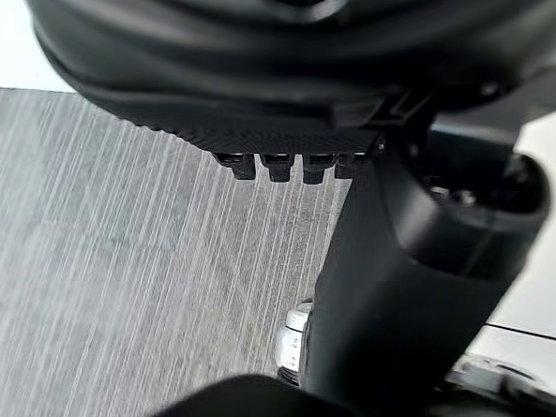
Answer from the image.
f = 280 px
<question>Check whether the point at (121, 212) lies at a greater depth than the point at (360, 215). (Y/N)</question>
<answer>Y</answer>
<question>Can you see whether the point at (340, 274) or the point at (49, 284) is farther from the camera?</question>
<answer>point at (49, 284)</answer>
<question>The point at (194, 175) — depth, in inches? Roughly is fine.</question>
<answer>30</answer>
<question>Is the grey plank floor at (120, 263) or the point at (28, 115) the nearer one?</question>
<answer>grey plank floor at (120, 263)</answer>
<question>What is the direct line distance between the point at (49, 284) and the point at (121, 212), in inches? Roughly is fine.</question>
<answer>10</answer>
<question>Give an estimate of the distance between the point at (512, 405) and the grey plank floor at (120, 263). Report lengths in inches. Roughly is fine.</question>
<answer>32</answer>
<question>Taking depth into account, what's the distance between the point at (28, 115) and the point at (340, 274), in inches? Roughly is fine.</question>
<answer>47</answer>
